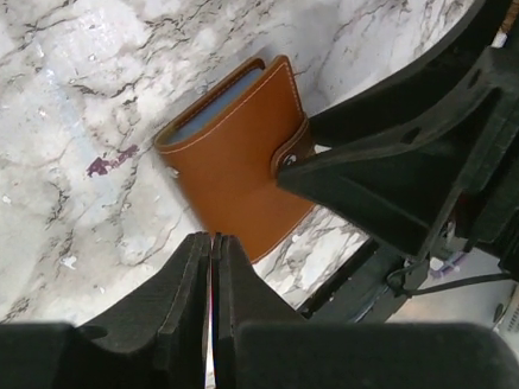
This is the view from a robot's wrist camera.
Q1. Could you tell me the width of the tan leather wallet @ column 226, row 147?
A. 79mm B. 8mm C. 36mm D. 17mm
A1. A

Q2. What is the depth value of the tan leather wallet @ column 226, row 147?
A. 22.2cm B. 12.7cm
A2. A

